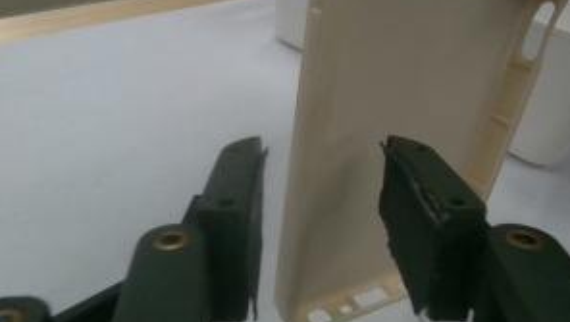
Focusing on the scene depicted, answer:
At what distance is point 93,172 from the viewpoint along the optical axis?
0.759 ft

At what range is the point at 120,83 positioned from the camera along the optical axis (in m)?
0.303

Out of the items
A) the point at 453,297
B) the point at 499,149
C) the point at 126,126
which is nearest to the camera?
the point at 453,297

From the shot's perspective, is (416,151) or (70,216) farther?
(70,216)

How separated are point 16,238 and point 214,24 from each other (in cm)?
27.5

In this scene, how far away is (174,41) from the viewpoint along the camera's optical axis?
1.197 ft

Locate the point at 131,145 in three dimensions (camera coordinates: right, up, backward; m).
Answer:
(-0.093, 0.010, -0.254)

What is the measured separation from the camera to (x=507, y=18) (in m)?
0.132

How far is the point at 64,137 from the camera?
25.0 cm

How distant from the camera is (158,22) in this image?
389 mm

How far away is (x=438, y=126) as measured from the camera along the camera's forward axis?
14.3 centimetres

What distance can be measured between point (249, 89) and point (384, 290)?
201 millimetres

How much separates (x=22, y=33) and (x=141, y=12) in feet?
0.383

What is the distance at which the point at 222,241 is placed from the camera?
0.251ft

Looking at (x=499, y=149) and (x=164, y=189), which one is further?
(x=164, y=189)

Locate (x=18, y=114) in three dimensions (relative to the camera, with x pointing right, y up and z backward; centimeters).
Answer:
(-16.8, 2.9, -26.0)

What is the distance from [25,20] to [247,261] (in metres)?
0.437

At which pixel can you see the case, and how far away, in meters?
(413, 108), 0.134 meters
